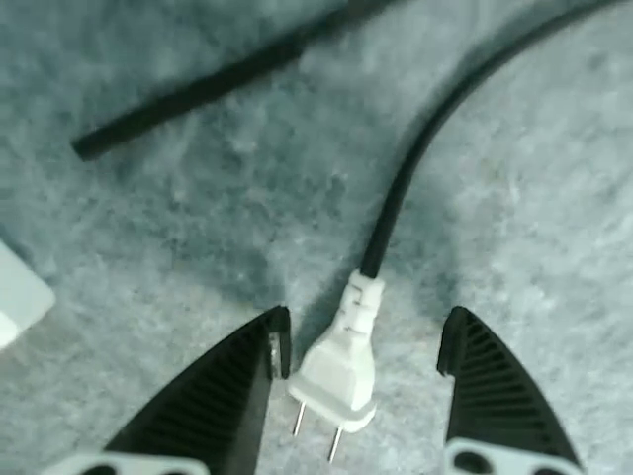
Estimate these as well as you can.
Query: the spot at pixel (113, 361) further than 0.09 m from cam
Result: yes
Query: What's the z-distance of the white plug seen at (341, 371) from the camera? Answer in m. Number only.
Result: 0.117
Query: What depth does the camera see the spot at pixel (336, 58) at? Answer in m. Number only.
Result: 0.102
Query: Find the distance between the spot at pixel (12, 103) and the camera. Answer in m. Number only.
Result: 0.102
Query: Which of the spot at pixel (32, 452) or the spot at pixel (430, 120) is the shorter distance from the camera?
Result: spot at pixel (430, 120)
